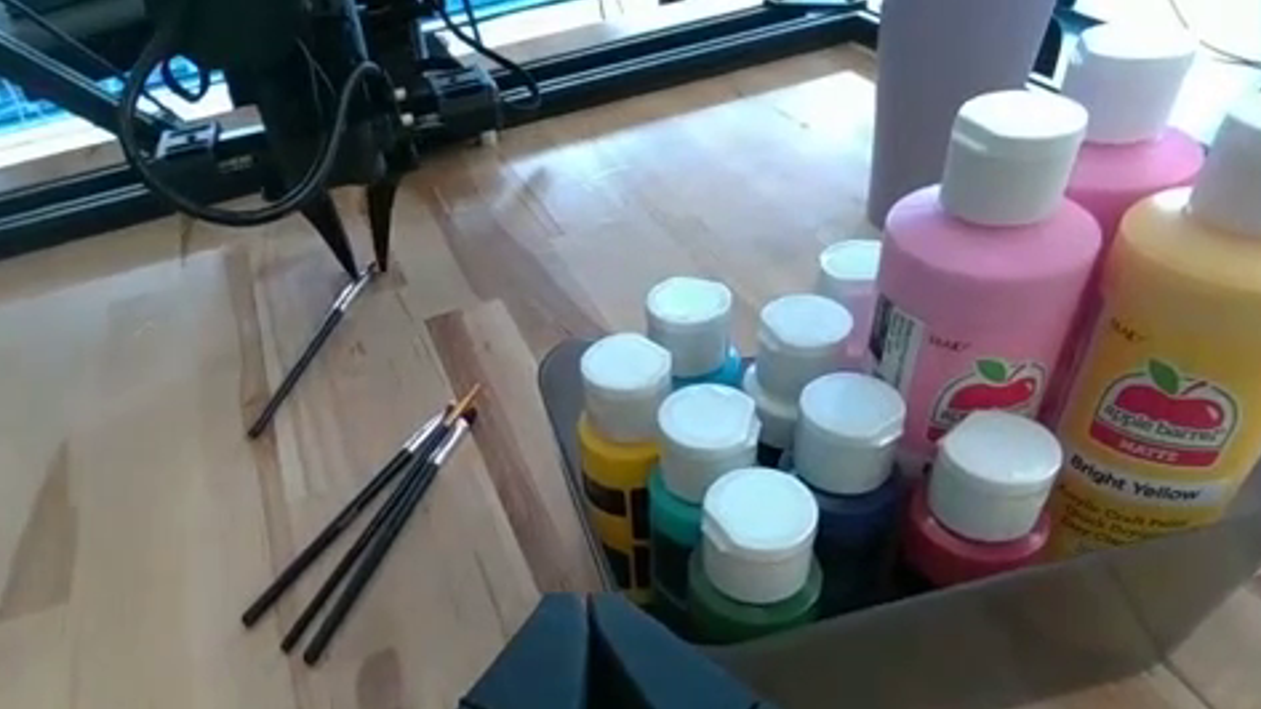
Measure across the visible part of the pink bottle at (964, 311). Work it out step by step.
Actual size ~ 9.9 cm
Endpoints: (906, 468), (1046, 94)
Apparent size = sqrt((1046 - 906)**2 + (468 - 94)**2) = 399 px
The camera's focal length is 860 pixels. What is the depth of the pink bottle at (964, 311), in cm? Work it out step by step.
Depth = focal length * actual size / apparent size = 860 * 9.9 / 399 = 21.3 cm
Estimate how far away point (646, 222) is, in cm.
52.4
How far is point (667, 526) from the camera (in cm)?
24.6
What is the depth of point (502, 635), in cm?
31.8
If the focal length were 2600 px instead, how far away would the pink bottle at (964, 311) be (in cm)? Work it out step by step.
Depth = focal length * actual size / apparent size = 2600 * 9.9 / 399 = 64.5 cm
